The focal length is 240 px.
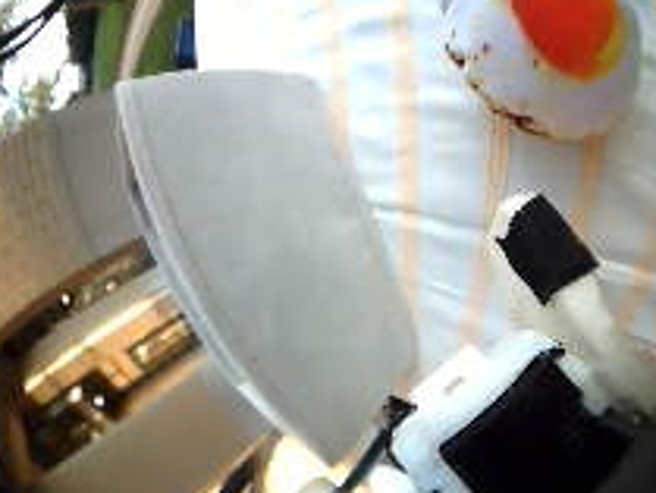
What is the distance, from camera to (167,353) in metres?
4.403

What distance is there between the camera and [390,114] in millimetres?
161

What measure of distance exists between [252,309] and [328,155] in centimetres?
13.3

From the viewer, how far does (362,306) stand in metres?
0.200

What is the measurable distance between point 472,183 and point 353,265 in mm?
113

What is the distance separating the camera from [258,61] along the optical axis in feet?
0.737

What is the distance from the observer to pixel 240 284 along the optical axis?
0.443 ft

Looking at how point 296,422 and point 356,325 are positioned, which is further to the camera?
point 356,325

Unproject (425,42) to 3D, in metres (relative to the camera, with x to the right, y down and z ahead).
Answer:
(0.062, -0.138, 0.118)

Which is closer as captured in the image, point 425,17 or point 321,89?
point 425,17

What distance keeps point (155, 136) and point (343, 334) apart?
0.183 m

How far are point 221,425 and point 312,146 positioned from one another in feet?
13.120

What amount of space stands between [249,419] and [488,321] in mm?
3767

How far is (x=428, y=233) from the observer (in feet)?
0.609

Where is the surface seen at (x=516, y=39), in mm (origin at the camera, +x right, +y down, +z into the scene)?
(70, -79, 52)

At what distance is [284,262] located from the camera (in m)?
0.156

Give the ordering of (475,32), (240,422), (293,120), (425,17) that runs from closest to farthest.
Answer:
(475,32), (425,17), (293,120), (240,422)

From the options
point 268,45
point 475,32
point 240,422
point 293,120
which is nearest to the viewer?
point 475,32

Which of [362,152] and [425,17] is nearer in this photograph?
[425,17]

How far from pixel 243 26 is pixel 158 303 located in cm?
580.9

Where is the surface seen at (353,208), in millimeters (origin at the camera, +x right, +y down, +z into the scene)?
(22, -33, 205)

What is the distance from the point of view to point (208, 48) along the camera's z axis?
0.280 m

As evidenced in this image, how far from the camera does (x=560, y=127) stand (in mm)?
68
